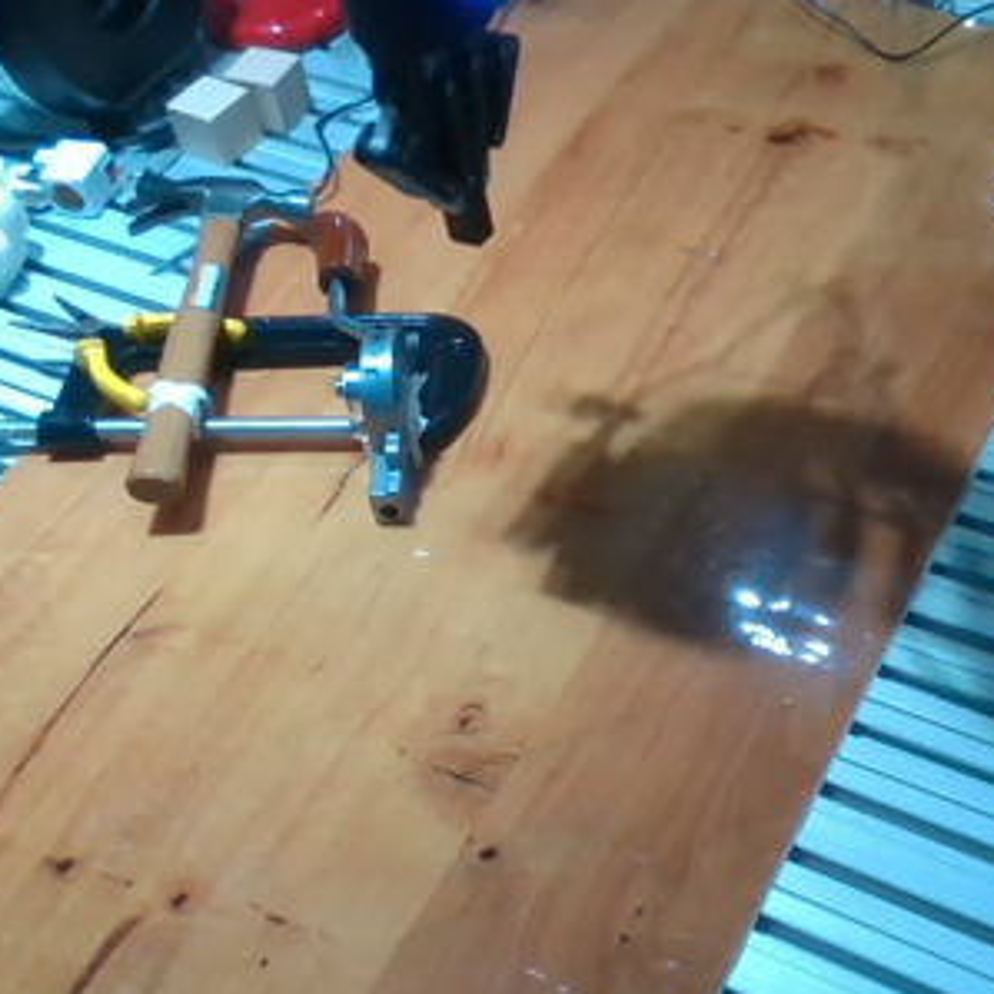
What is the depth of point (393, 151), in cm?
74.2
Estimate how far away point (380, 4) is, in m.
0.71
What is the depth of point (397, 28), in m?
0.72
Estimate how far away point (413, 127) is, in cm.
76.8
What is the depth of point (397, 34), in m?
0.72
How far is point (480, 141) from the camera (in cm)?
80.9
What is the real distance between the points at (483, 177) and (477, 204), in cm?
1.7
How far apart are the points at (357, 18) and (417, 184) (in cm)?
8.4
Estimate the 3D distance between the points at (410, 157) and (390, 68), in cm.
4.4
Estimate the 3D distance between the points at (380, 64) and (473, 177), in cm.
9.8
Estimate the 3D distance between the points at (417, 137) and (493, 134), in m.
0.05
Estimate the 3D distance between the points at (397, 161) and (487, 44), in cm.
9.3
